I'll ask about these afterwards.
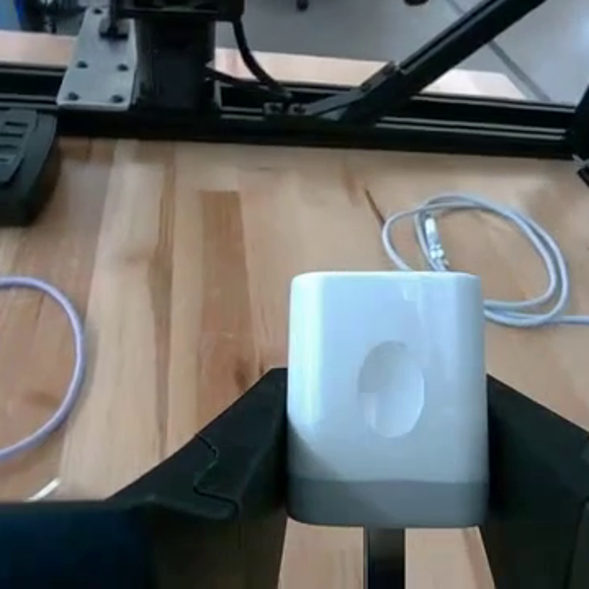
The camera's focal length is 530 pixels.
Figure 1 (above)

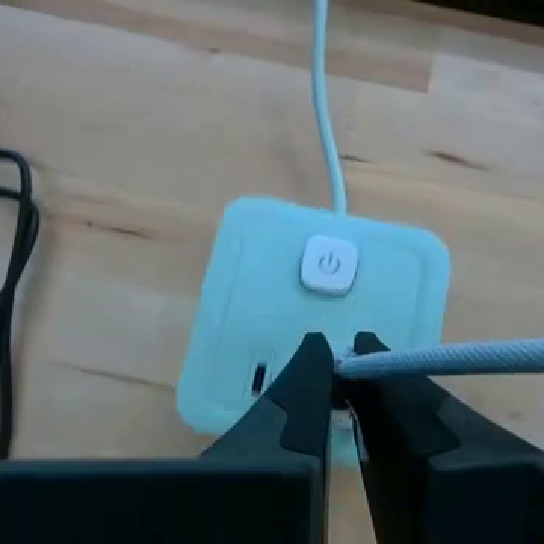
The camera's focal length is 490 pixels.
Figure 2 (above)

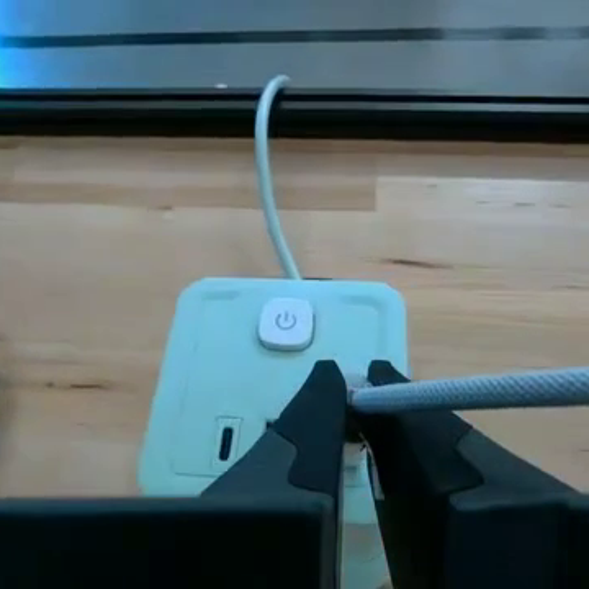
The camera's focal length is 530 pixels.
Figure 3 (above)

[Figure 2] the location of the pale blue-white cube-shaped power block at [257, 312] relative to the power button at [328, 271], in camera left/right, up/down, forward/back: 2 cm to the left, 1 cm down and 0 cm back
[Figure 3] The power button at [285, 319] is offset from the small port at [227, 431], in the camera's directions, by 1 cm to the right, 3 cm up and 1 cm forward.
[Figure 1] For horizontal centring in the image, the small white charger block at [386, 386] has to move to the left.
